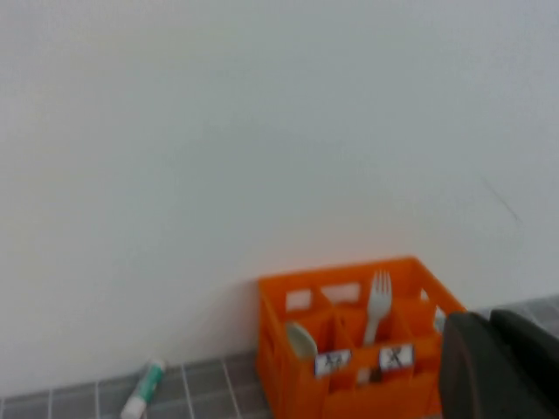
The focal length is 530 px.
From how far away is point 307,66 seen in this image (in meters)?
0.51

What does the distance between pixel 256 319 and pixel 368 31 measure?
0.36 metres

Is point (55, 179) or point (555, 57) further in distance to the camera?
point (555, 57)

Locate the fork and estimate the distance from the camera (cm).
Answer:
(378, 301), 57.2 cm

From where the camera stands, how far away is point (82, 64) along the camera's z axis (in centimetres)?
44.8

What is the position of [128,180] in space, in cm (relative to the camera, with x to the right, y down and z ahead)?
(-14.2, -3.5, 51.1)

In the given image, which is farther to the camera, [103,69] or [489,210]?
[489,210]

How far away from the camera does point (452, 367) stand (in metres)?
0.10

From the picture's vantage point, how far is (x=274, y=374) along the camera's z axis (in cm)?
56.9

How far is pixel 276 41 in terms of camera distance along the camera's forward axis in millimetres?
485

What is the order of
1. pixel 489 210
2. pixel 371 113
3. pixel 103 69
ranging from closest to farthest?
pixel 103 69 → pixel 371 113 → pixel 489 210

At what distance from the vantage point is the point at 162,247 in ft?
1.84

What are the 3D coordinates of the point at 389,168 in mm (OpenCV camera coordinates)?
(126, -53, 591)

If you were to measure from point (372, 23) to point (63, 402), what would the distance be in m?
0.52

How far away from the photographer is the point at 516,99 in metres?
0.59

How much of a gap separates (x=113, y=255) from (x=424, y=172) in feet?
1.17

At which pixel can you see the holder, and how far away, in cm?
(288,396), 52.2 cm

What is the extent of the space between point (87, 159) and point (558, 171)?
1.833 ft

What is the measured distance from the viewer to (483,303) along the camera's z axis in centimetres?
76.4
